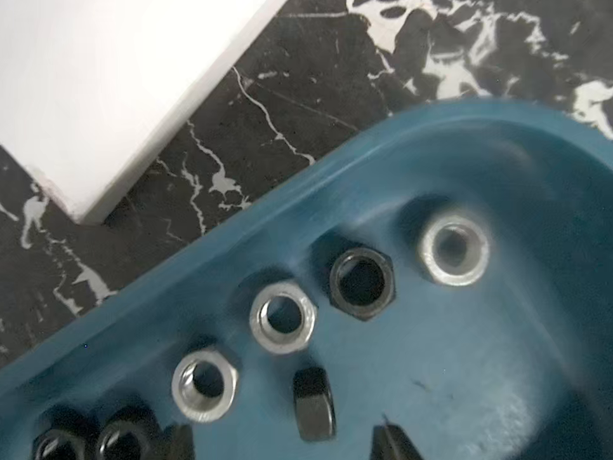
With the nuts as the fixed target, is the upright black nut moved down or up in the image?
up
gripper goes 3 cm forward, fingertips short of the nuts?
yep
